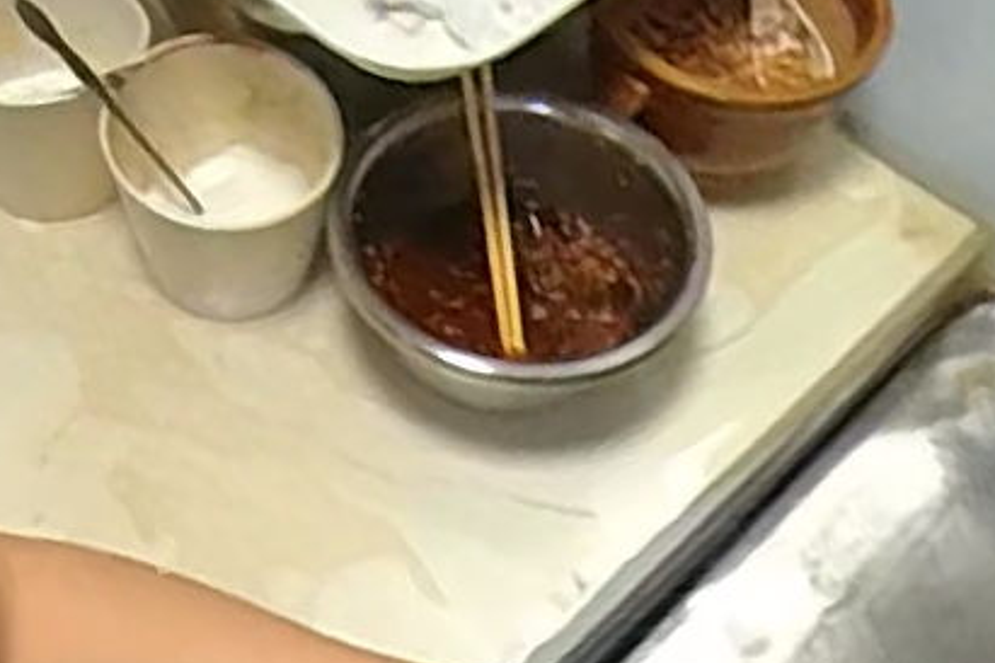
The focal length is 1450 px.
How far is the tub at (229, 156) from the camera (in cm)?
73.0
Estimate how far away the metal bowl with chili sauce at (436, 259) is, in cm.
71.1
